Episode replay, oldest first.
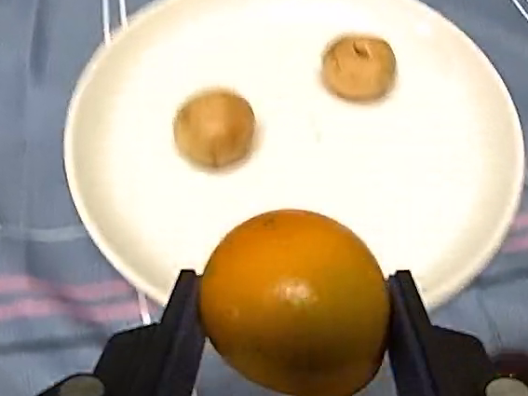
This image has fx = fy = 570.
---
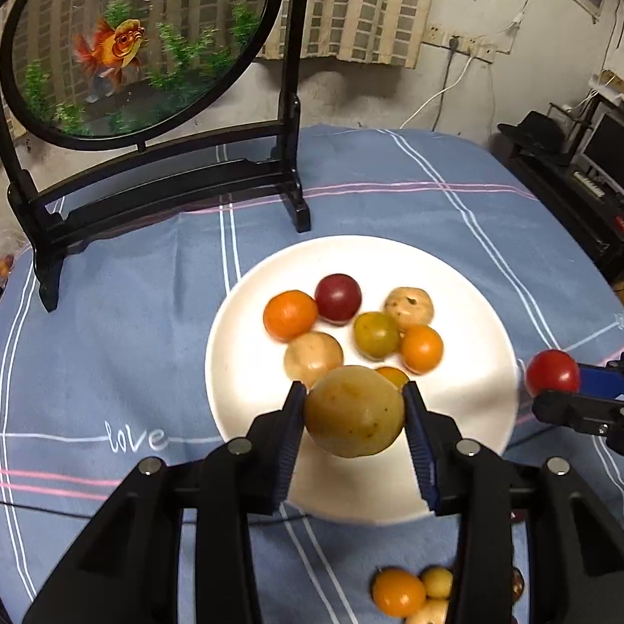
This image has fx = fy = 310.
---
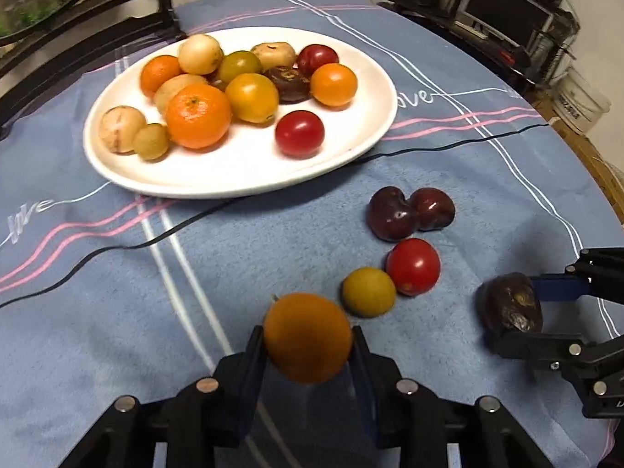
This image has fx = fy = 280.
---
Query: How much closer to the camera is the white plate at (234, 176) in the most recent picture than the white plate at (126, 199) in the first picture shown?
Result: 12.4 cm
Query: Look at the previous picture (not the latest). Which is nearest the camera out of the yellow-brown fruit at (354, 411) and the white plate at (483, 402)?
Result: the yellow-brown fruit
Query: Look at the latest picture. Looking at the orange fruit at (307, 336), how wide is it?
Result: 3.4 cm
